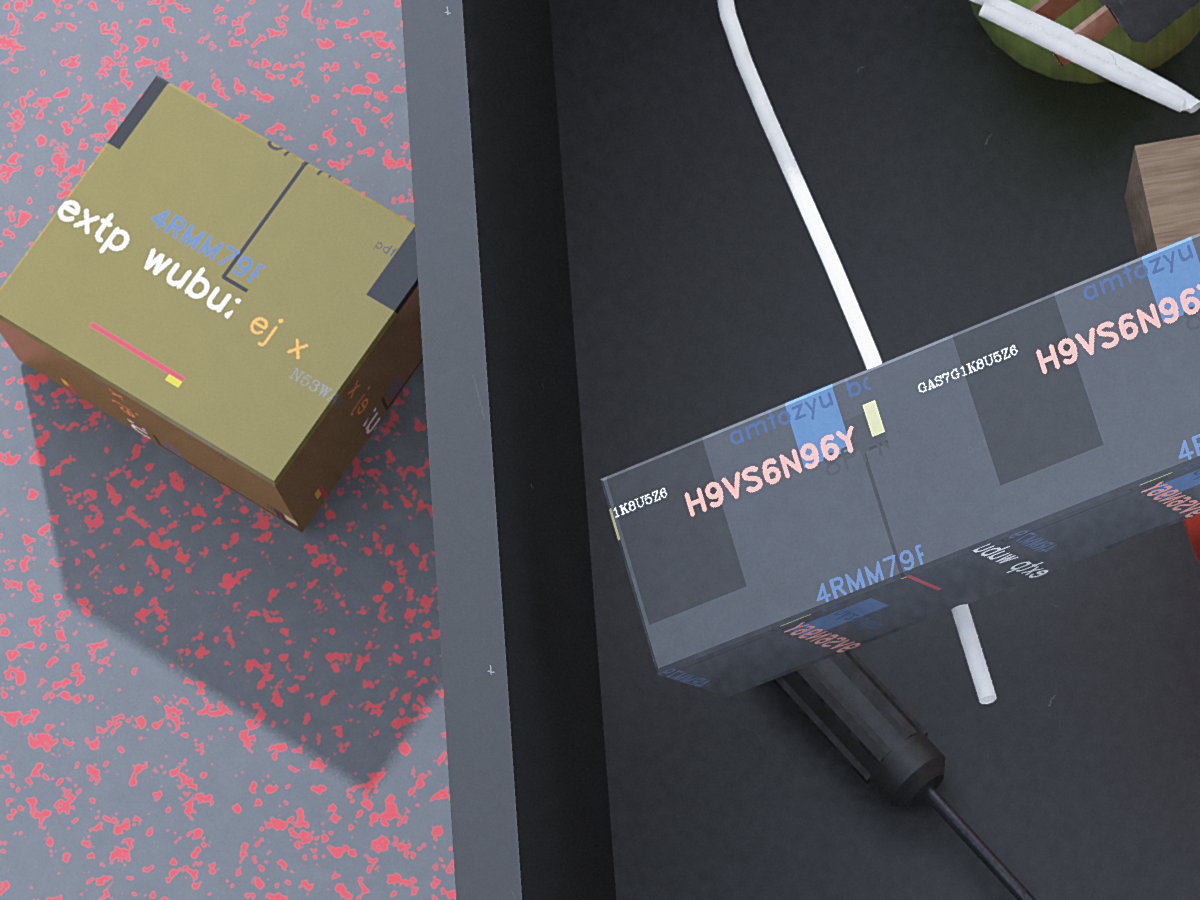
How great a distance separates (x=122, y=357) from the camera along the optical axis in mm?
1023

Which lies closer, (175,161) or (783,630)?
(783,630)

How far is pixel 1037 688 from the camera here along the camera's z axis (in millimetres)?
999

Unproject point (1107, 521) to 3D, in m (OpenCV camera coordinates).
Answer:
(0.098, 0.014, 0.854)

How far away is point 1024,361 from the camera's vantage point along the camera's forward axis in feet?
2.784

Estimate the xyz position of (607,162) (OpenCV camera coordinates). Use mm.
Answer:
(2, -69, 1059)

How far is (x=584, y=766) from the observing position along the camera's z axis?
95.9 cm

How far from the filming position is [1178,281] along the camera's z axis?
839 millimetres

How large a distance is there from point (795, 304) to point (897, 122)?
0.052 metres

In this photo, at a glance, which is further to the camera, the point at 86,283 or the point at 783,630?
the point at 86,283

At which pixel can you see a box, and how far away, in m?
[223, 302], 1.025 m

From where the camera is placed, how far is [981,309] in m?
1.033

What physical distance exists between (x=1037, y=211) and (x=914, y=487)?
0.202 metres

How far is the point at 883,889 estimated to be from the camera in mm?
987

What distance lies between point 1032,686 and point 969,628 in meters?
0.122

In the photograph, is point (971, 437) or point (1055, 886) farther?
point (1055, 886)

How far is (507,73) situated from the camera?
0.962 metres

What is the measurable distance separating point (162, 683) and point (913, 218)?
0.681 ft
